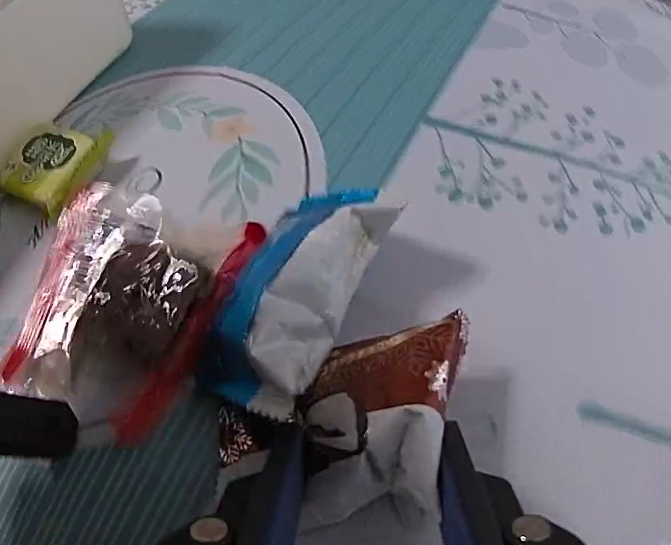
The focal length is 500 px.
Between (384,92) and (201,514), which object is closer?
(201,514)

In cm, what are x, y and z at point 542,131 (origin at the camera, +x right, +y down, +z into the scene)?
(8.6, -6.1, 18.9)

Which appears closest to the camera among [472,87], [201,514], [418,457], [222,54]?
[418,457]

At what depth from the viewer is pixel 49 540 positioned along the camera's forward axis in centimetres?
12.2

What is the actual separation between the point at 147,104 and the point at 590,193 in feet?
0.697

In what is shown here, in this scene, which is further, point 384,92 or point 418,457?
point 384,92

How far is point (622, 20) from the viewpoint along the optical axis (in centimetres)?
24.1

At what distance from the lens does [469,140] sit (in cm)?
19.0

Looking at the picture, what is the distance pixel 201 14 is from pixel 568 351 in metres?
0.290

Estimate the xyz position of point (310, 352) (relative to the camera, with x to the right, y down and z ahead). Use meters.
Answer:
(-0.006, 0.019, 0.117)

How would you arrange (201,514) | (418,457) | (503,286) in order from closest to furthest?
(418,457) < (201,514) < (503,286)

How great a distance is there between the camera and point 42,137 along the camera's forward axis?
0.205 metres

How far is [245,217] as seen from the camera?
0.590ft

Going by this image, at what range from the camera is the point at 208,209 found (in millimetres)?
185

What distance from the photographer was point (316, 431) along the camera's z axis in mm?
110

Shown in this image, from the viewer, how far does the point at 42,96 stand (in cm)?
22.2

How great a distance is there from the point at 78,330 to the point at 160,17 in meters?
0.249

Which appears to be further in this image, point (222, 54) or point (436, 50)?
point (222, 54)

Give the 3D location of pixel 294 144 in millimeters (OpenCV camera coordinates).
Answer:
(-17, -53, 199)

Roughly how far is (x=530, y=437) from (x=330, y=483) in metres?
0.060

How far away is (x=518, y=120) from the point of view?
0.635ft

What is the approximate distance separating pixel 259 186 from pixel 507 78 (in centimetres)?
12.7

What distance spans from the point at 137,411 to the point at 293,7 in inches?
9.68
